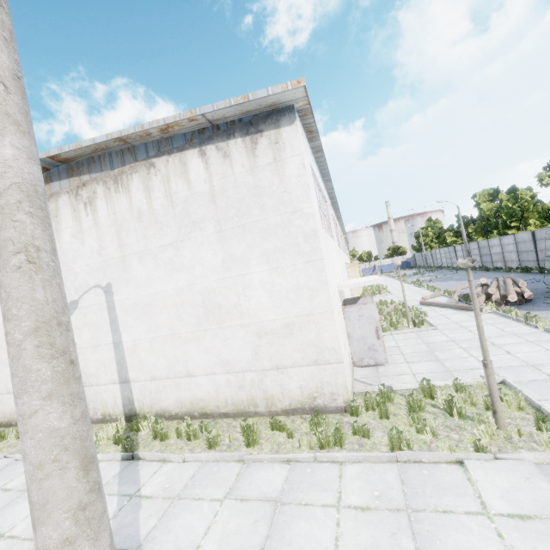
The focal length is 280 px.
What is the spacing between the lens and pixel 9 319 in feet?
6.85

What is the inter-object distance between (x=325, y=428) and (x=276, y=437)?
1282 millimetres

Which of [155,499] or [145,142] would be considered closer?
[155,499]

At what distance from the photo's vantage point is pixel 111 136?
7949mm

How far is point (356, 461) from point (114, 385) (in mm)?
7776

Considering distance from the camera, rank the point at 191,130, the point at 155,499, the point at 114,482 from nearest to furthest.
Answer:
1. the point at 155,499
2. the point at 114,482
3. the point at 191,130

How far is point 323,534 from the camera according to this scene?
3871 mm

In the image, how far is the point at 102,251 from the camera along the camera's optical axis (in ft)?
29.3

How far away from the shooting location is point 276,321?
24.2ft

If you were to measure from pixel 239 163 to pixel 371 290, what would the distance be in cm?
2776

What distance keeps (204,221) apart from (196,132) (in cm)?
253

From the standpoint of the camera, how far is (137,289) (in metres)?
8.60

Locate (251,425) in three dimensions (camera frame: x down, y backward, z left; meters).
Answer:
(3.65, -6.66, 0.57)

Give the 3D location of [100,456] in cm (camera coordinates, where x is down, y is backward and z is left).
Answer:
(455, -689, 436)

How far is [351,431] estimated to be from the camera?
6129 mm

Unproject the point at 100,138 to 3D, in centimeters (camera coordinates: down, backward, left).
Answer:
(-399, -806, 513)

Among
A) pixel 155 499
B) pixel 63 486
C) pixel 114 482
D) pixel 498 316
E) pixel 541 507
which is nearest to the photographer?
pixel 63 486

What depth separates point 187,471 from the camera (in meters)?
5.83

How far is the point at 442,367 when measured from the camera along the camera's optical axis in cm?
858

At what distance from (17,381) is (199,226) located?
247 inches

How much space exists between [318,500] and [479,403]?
443 centimetres

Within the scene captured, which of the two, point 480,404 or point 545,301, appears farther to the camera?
point 545,301
